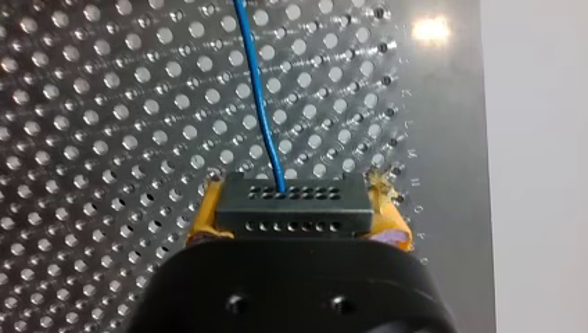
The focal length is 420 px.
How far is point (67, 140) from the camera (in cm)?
27.9
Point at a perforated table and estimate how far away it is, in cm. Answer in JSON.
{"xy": [104, 104], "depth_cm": 27.4}
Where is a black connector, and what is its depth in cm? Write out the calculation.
Location: (291, 217)
Edges: (217, 205), (370, 205)
Apparent size = 370 − 217 = 153 px
Actual size ≈ 4.1 cm
Distance = focal length × actual size ÷ apparent size = 420 × 4.1 ÷ 153 = 11.3 cm
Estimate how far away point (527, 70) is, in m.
0.305
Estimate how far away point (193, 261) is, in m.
0.083
